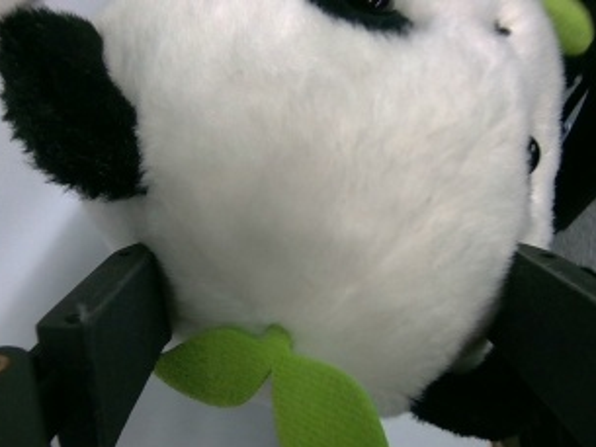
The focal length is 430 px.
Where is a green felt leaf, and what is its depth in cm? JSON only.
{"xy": [329, 430], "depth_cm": 7.7}
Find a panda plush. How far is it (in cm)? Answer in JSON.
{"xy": [303, 141], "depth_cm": 7.1}
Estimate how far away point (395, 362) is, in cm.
8.2
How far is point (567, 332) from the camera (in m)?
0.067
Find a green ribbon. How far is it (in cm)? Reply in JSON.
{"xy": [217, 367], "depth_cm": 8.6}
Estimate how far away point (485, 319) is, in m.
0.086
